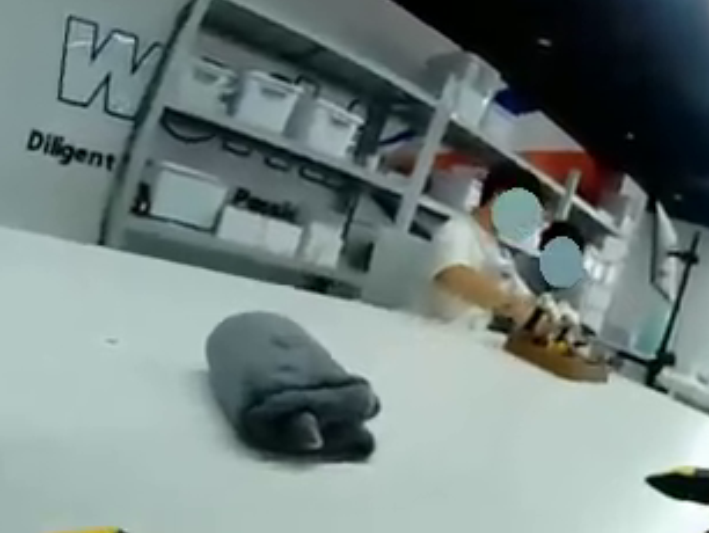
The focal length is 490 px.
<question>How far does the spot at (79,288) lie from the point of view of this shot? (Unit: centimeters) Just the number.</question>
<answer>67.8</answer>
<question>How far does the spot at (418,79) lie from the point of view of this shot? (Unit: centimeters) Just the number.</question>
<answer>335.8</answer>
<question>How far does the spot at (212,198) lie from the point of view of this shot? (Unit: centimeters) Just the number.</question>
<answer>244.7</answer>
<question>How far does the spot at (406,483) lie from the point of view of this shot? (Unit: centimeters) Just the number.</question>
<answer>41.8</answer>
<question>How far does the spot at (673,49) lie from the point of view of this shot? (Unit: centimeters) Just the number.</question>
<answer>263.8</answer>
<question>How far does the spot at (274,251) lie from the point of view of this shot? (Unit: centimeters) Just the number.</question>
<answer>270.3</answer>
